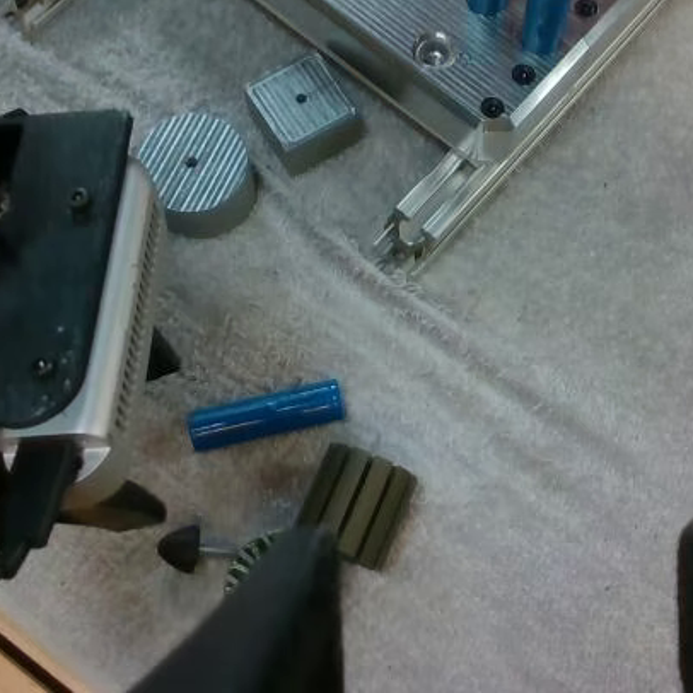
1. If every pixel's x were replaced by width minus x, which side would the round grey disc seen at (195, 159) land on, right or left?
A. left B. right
B.
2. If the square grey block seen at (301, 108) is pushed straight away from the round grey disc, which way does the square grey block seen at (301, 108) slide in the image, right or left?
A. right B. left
A.
